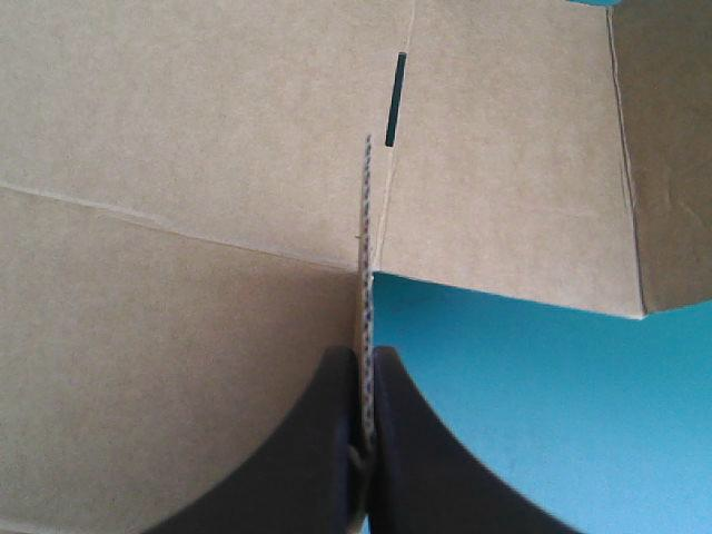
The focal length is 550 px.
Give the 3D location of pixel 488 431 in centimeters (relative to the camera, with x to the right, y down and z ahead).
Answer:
(6.5, 9.2, 26.7)

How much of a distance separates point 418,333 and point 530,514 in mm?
208

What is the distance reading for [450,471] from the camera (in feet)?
0.24

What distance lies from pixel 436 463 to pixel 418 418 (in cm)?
1.3

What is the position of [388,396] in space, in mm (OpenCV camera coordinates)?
(6, 27, 95)

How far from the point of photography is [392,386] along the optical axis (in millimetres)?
99

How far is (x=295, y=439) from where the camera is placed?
81mm

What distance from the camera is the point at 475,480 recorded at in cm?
7.2

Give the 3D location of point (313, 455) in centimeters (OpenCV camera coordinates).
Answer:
(-0.6, 3.0, 7.7)

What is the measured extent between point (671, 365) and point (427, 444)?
0.998 ft

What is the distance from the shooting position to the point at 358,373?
10.6cm

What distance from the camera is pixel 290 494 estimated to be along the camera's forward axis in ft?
0.22

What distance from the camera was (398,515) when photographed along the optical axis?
63 mm

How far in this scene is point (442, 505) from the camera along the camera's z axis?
0.07 meters

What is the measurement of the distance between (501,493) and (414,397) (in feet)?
0.09

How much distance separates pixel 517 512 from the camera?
64 mm
